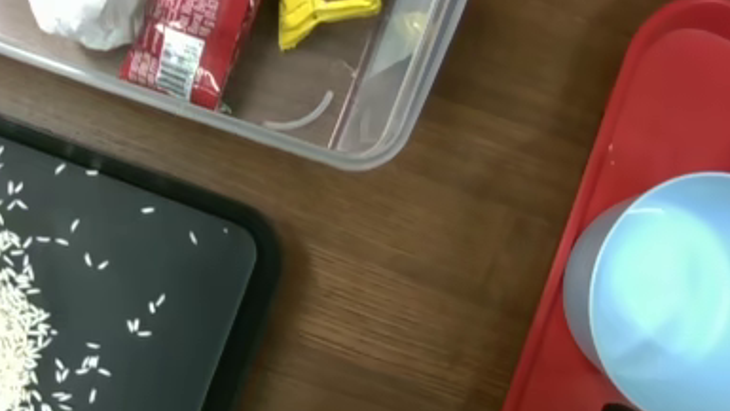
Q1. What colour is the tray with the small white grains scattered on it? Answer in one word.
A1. Black

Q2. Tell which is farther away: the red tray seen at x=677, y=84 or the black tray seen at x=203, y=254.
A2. the red tray

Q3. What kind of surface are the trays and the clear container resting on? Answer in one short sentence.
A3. They are resting on a brown wood-grain surface.

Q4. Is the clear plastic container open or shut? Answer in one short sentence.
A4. The clear plastic container is open.

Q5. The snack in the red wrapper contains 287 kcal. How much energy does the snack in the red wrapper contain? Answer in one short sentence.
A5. It contains 287 kcal.

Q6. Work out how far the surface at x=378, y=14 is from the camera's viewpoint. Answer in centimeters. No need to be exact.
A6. ~31 cm

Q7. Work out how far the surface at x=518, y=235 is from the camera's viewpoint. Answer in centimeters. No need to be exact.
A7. ~33 cm

